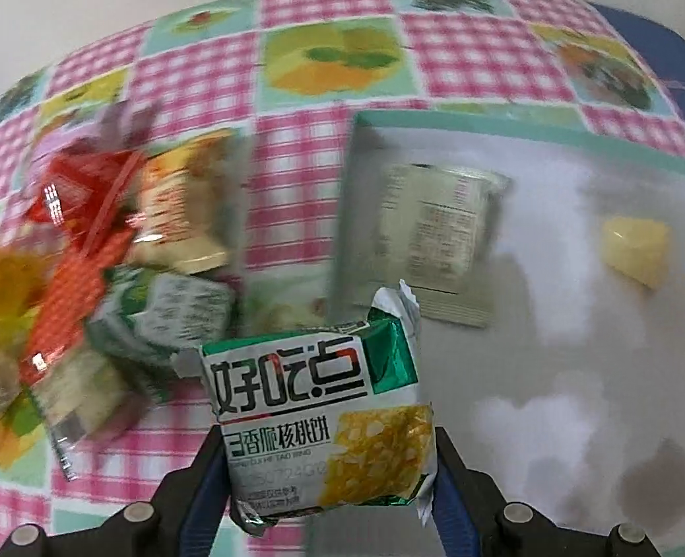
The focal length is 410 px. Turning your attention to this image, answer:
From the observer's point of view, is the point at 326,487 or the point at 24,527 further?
the point at 326,487

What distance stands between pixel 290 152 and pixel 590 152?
19.3 centimetres

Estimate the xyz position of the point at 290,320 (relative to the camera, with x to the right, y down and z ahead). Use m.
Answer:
(-0.026, 0.021, 0.200)

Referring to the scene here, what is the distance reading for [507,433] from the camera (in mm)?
162

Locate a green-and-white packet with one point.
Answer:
(323, 410)

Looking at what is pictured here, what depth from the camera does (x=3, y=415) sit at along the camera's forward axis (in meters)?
0.19

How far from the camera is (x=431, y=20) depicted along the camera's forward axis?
11.92 inches

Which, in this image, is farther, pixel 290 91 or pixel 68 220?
pixel 290 91

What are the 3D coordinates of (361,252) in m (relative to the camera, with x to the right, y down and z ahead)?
(0.009, -0.013, 0.203)

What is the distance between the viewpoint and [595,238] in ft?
0.66

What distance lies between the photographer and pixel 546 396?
6.60 inches

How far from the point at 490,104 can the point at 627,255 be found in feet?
0.47

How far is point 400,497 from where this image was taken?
0.306 ft

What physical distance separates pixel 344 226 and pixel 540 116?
17.6 centimetres

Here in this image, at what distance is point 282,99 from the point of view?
27.1 centimetres

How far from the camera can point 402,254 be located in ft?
0.62

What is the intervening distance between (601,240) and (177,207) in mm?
233

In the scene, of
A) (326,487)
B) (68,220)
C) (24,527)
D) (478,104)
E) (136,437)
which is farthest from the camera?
(478,104)
